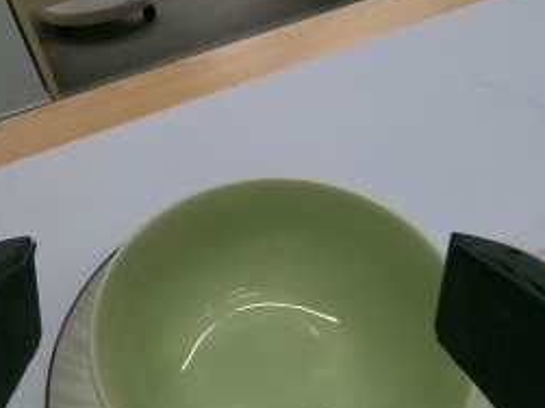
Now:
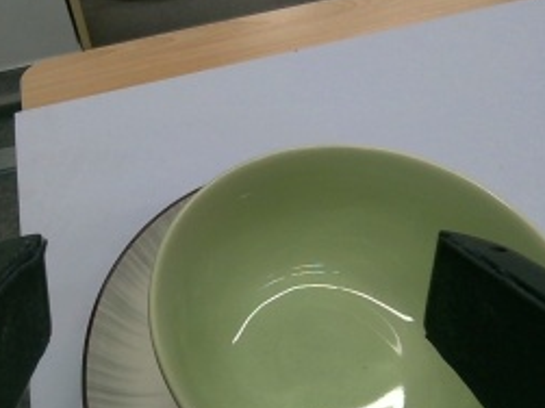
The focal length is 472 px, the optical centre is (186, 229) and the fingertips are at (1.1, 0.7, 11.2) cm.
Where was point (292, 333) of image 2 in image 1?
[237, 352]
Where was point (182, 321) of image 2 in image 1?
[127, 354]
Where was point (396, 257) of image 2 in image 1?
[326, 273]
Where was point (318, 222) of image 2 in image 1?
[251, 248]
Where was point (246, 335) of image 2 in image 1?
[196, 359]
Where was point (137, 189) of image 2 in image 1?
[93, 234]
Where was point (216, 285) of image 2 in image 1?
[161, 316]
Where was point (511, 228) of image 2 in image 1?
[414, 242]
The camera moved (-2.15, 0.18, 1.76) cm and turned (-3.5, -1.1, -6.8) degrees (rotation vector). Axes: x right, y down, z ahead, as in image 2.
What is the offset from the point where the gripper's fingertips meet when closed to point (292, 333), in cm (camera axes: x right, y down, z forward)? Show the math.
Same point in image 1: (237, 352)
Lens distortion: small
Corrected for the turn = (237, 352) rotated by (3.5, 1.1, 6.8) degrees = (232, 328)
Parallax in x = 232 - 292 = -60 px
Pixels from centre = 232 - 186 = 46 px
Depth = (focal length * move right - pixels from centre * move ahead) / parallax = (472 * (-2.15) - 46 * 1.76) / (-60) = (-1014.8 - 80.96) / (-60) = -1095.76 / (-60) = 18.3 cm
Right of the camera = (x - centre x) * depth / focal length = (292 - 186) * 18.3 / 472 = 4.1 cm
Down from the camera = (y - centre y) * depth / focal length = (333 - 229) * 18.3 / 472 = 4.0 cm
Offset = (right, down, depth) - fingertips = (4.1, 4.0, 18.3) - (1.1, 0.7, 11.2) = (3.0, 3.3, 7.1) cm
Between the fingers? no
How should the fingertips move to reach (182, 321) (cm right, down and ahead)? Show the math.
Same point in image 1: (127, 354)
Lens distortion: small
Corrected for the turn = (127, 354) rotated by (3.5, 1.1, 6.8) degrees = (124, 316)
Parallax in x = 124 - 182 = -58 px
Pixels from centre = 124 - 186 = -62 px
Depth = (focal length * move right - pixels from centre * move ahead) / parallax = (472 * (-2.15) - (-62) * 1.76) / (-58) = (-1014.8 - (-109.12)) / (-58) = -905.68 / (-58) = 15.6 cm
Right of the camera = (x - centre x) * depth / focal length = (182 - 186) * 15.6 / 472 = -0.1 cm
Down from the camera = (y - centre y) * depth / focal length = (321 - 229) * 15.6 / 472 = 3.0 cm
Offset = (right, down, depth) - fingertips = (-0.1, 3.0, 15.6) - (1.1, 0.7, 11.2) = (-1.2, 2.3, 4.4) cm
Between the fingers? no
